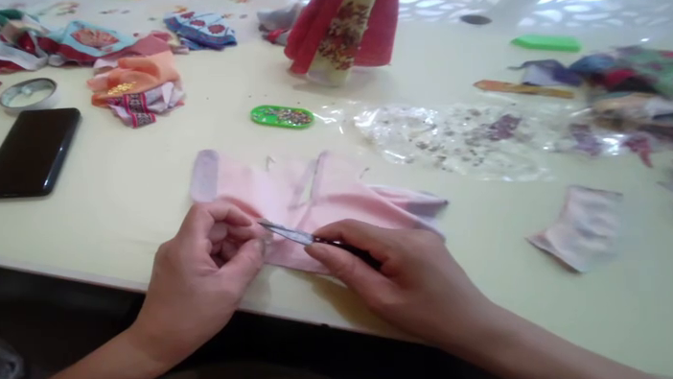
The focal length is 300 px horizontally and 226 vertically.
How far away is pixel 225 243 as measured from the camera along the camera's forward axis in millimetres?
225

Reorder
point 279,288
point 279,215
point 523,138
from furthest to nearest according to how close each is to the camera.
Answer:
point 523,138
point 279,215
point 279,288

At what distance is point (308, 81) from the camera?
441mm

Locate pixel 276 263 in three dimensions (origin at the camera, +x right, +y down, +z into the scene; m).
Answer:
(-0.051, 0.084, 0.257)

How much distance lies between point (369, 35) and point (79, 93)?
0.405 m

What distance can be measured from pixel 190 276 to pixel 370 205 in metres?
0.187

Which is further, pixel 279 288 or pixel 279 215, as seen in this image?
pixel 279 215

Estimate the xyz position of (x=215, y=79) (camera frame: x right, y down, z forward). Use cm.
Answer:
(-17.1, -21.5, 40.4)

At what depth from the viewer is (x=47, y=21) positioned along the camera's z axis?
16.53 inches

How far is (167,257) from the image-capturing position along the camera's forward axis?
0.564 ft

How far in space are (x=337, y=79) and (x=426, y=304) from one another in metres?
0.370

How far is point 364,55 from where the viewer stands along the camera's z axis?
1.435ft

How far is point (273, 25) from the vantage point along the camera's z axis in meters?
0.505

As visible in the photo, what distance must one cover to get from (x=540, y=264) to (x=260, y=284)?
0.239 meters

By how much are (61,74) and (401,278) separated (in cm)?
55.7

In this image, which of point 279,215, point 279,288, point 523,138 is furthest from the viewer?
point 523,138

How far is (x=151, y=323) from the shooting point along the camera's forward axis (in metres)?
0.160

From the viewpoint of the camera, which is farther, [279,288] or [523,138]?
[523,138]

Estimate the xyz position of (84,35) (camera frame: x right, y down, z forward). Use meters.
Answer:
(-0.385, -0.329, 0.362)

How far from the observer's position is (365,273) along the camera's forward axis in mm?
212

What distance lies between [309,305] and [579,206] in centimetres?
28.8

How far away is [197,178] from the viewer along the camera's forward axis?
288 mm
